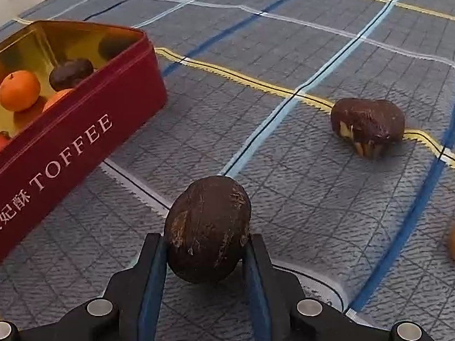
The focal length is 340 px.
Tell me how far into the scene the tin sits, measured from the camera. Measure in centimetres.
Answer: 16.0
Tell me how wide the dark brown fruit is. Measure in centimetres.
Answer: 3.1
Estimate depth: the checked cloth. Measure in centimetres.
Answer: 25.5
Compute the depth of the dark brown fruit in camera coordinates. Measure in centimetres.
Answer: 10.7
